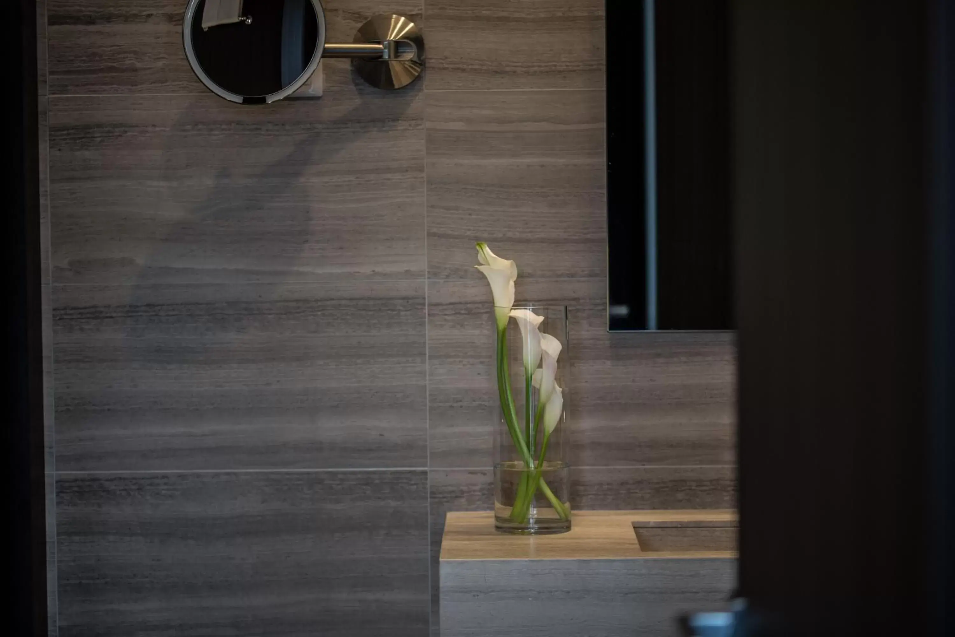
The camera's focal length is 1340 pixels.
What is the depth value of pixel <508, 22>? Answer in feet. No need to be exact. 7
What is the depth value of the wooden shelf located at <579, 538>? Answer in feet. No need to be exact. 6
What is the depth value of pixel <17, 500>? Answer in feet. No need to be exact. 6
